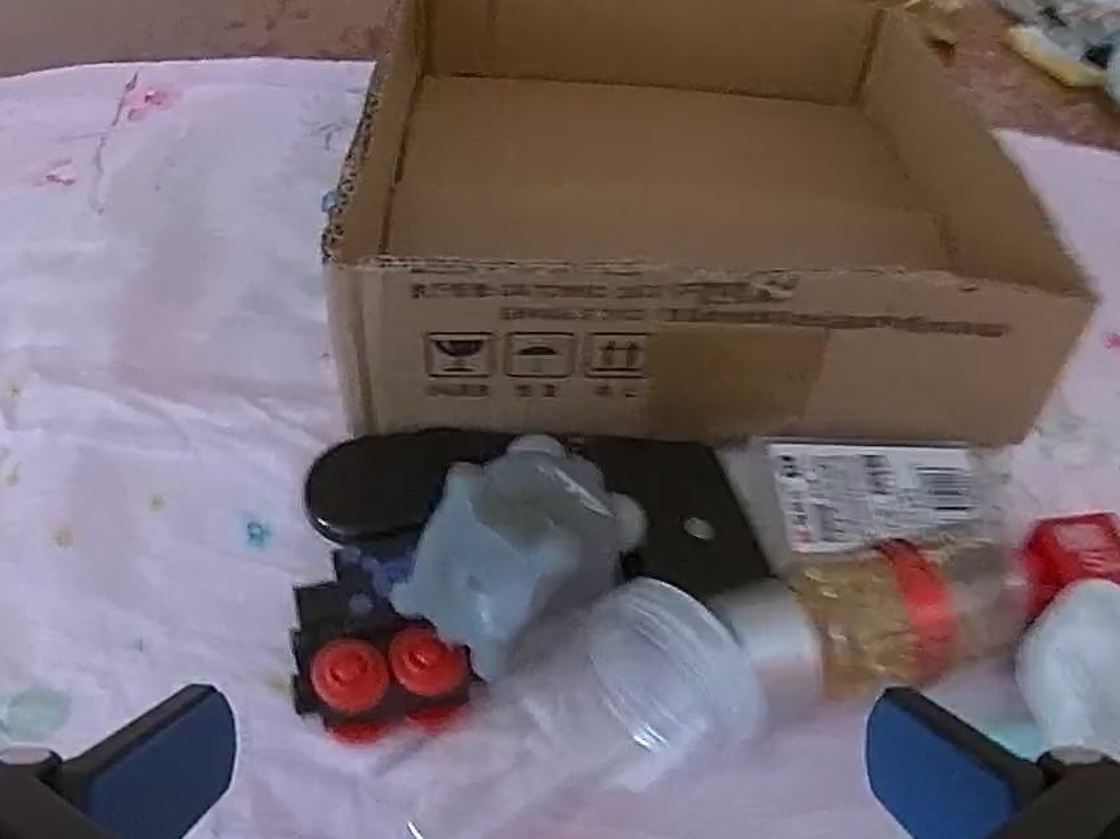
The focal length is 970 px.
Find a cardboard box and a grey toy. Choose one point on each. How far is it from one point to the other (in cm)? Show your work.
Cardboard box: at (617, 204), depth ≈ 40.6 cm
Grey toy: at (531, 533), depth ≈ 23.0 cm
Offset in the image plane ≈ 13.2 cm
Depth offset = 40.6 − 23.0 = 17.6 cm
Distance = √(offset in the image plane² + depth offset²) = √(13.2² + 17.6²) = 22.0 cm
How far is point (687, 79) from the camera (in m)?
0.479
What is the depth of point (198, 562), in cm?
29.0
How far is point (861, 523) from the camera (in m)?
0.308
